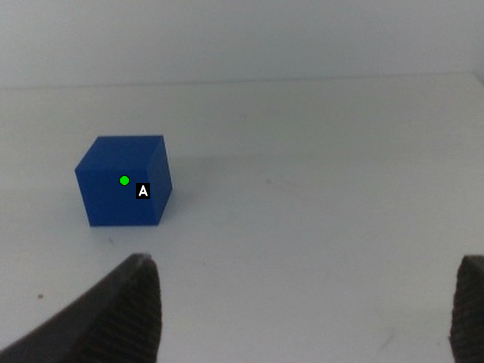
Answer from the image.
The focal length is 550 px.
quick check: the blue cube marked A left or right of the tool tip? Left.
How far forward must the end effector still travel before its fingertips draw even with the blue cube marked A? 25.7 cm.
